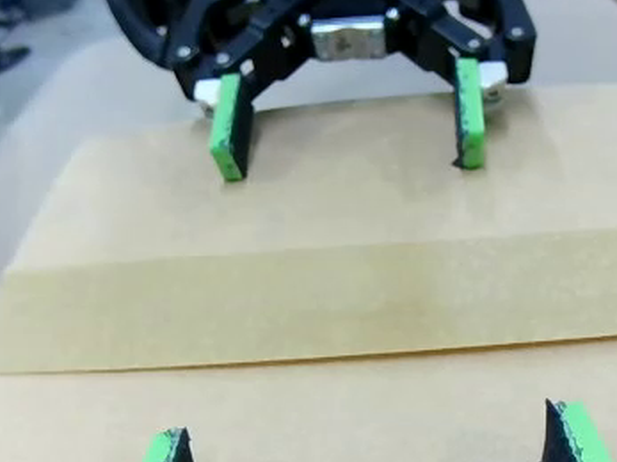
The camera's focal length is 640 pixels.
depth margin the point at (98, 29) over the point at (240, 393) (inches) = 123.1
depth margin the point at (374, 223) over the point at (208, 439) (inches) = 2.6
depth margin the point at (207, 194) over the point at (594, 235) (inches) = 2.0
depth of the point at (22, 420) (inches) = 6.6
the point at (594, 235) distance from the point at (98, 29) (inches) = 138.3
